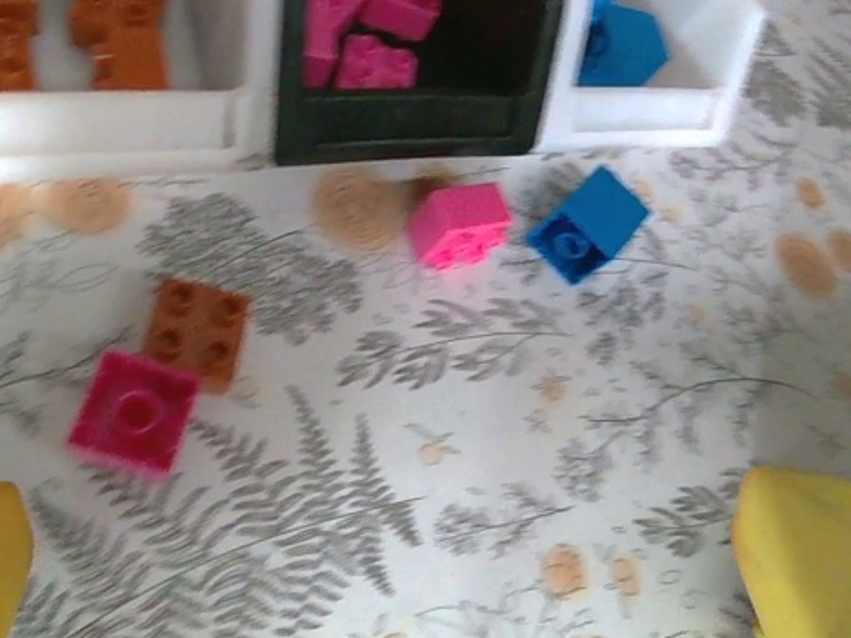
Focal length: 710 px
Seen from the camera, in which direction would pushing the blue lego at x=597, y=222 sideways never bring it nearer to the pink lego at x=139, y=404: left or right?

right

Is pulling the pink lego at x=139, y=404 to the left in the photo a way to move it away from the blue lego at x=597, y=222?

yes

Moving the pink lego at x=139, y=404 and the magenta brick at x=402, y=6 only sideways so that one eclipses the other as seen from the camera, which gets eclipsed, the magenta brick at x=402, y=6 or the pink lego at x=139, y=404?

the magenta brick

